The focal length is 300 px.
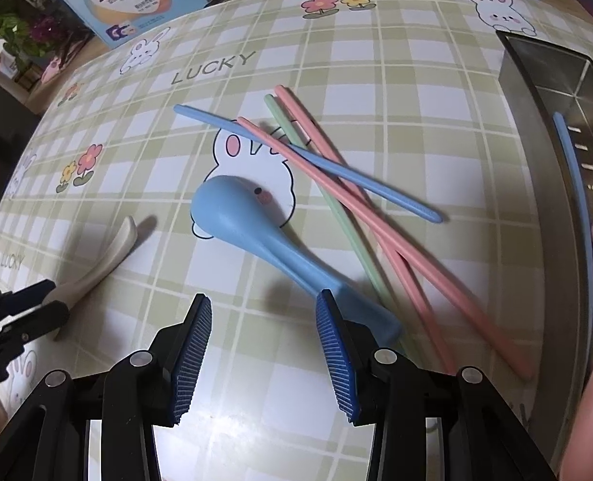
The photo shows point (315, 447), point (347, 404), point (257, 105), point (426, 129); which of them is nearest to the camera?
point (347, 404)

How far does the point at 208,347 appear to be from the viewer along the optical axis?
15.0cm

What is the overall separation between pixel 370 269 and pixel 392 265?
0.038 ft

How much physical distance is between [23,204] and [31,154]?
129 millimetres

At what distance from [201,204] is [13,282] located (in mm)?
294

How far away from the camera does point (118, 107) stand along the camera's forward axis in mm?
273

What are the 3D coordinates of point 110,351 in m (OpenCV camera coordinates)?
(-0.125, 0.078, 0.164)

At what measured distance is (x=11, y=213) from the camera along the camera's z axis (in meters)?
0.289

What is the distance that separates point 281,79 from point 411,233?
155 millimetres

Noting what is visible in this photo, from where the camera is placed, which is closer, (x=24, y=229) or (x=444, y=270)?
(x=444, y=270)

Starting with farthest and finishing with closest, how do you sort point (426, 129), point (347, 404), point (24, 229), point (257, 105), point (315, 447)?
point (24, 229)
point (257, 105)
point (426, 129)
point (315, 447)
point (347, 404)

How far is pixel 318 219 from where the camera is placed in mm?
160

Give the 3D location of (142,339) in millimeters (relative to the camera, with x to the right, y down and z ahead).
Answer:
(-95, 64, 161)

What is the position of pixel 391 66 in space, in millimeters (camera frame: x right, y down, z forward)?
(75, -128, 187)

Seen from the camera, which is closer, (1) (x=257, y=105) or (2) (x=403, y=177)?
(2) (x=403, y=177)

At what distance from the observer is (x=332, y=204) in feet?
0.517

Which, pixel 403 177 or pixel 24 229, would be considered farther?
pixel 24 229

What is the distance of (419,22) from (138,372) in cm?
31.0

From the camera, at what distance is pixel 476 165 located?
0.479 ft

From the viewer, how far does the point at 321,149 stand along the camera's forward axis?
0.168 m

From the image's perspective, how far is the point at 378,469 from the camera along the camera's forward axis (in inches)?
1.76

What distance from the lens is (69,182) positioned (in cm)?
25.0

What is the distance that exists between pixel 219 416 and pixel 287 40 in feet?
0.968
